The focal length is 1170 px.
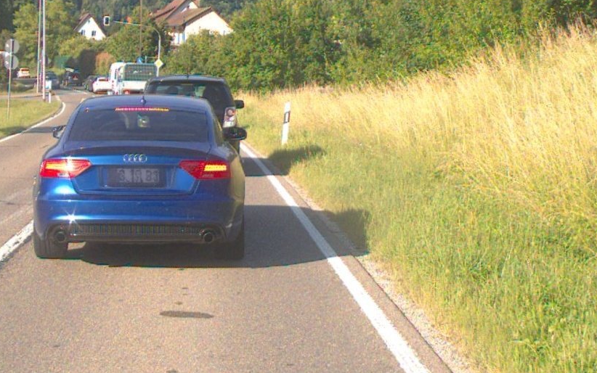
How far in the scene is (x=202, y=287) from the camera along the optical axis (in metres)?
8.91

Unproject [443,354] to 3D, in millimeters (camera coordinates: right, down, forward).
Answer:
(834, 920, 6915)

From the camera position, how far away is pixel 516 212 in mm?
12096

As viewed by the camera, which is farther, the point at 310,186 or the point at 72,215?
the point at 310,186

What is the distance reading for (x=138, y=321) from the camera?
7528 millimetres

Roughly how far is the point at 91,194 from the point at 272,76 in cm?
5687

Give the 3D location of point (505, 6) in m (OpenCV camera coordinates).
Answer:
(4.77, -3.94, 26.99)

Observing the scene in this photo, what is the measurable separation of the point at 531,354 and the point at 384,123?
16.0 meters

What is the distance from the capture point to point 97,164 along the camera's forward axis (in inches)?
363

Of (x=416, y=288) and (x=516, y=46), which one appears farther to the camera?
(x=516, y=46)

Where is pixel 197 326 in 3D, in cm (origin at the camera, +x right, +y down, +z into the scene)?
(-64, 84, 747)

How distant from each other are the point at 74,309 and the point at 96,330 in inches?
27.1

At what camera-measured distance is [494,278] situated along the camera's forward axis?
8467 mm

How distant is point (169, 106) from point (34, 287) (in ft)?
7.10

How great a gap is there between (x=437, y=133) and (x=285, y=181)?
2578 millimetres

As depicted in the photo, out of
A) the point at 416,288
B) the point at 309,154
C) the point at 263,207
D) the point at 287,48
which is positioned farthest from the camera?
the point at 287,48

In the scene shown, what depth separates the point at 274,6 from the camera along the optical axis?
220ft

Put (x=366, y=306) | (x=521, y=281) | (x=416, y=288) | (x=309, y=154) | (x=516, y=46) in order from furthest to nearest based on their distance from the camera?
1. (x=516, y=46)
2. (x=309, y=154)
3. (x=416, y=288)
4. (x=366, y=306)
5. (x=521, y=281)

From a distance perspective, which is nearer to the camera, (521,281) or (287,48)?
(521,281)

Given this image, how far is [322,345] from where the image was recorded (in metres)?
6.99

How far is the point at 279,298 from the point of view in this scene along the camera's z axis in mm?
8541

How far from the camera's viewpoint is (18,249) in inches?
417

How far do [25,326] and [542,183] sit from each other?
618 centimetres
